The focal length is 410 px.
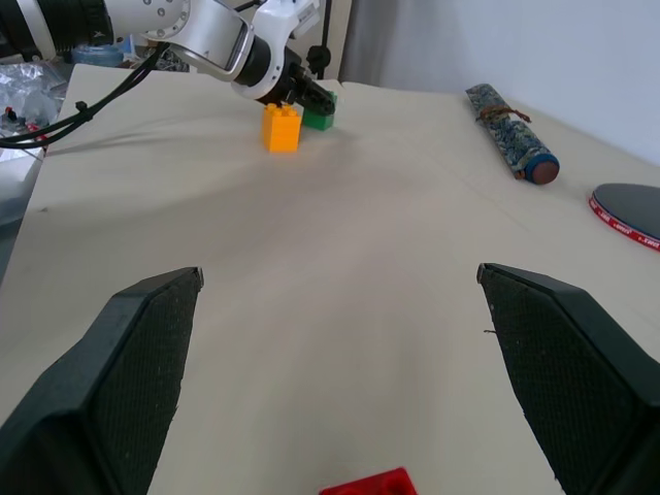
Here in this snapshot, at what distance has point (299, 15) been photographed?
15.73 inches

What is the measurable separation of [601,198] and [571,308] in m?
0.448

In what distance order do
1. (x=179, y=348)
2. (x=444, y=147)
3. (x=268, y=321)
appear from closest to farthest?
(x=179, y=348) < (x=268, y=321) < (x=444, y=147)

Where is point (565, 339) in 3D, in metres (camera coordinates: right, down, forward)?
(0.041, 0.016, 0.070)

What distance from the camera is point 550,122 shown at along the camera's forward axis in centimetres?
72.4

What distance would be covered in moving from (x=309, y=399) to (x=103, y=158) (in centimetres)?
28.9

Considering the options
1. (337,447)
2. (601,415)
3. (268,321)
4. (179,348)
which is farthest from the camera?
(268,321)

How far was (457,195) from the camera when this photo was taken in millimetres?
408

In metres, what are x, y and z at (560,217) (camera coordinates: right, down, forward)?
(0.233, -0.027, 0.404)

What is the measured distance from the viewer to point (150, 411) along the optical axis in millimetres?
71

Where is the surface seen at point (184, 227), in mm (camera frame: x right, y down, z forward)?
(-102, -12, 293)

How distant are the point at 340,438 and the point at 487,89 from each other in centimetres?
71.1

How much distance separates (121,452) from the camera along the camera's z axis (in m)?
0.060

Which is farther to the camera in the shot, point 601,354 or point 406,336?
point 406,336

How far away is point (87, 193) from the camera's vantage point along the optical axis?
30.9cm

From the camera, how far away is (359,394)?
200mm

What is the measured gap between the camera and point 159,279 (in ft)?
0.273

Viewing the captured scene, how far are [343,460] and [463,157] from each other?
415mm

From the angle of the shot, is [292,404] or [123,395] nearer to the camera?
[123,395]

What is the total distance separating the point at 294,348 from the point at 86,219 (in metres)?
0.180

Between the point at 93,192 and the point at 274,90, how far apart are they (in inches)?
7.78

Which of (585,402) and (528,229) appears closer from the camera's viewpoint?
(585,402)

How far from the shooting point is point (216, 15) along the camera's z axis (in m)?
0.327
